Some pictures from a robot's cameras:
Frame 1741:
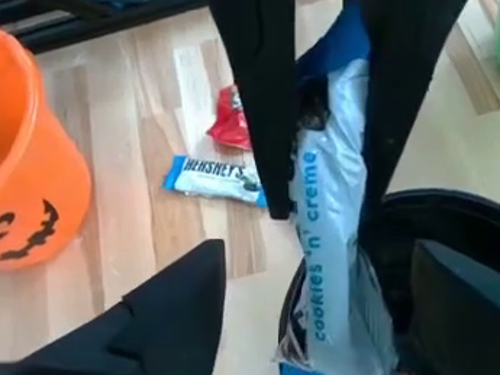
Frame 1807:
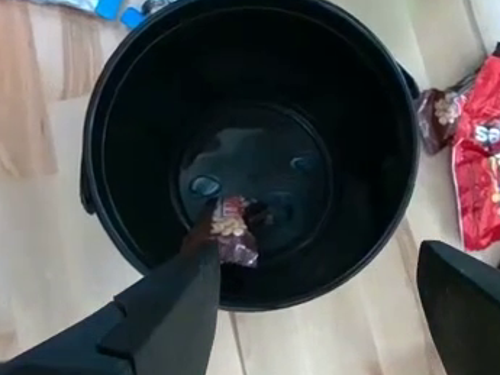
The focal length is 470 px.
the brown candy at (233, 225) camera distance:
25.1 cm
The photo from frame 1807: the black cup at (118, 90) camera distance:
22.1 cm
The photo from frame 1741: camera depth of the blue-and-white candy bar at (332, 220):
8.9 cm
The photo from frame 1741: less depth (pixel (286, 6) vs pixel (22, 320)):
pixel (286, 6)
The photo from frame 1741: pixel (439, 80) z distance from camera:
39.7 cm
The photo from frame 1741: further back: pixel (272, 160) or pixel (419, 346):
pixel (419, 346)
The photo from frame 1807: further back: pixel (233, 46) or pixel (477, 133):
pixel (477, 133)
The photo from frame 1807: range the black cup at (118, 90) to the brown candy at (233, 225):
8.8 cm
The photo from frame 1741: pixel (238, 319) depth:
34.9 cm
